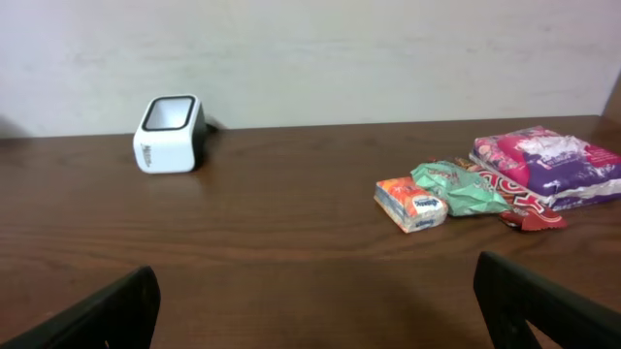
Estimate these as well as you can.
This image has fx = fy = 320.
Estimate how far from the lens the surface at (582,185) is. Estimated at 34.2 cm.
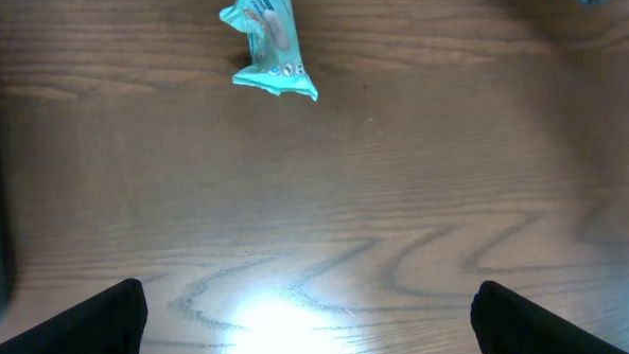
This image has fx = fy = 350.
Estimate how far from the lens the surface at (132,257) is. Estimated at 32.6 cm.
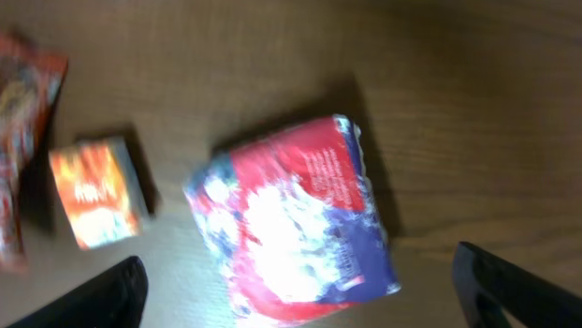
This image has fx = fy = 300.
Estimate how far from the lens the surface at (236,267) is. Estimated at 20.5 cm.
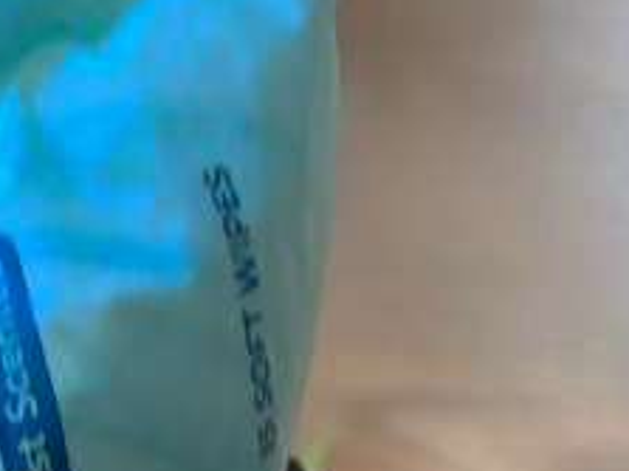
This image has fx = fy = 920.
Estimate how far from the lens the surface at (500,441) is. Estimated at 34.9 cm.
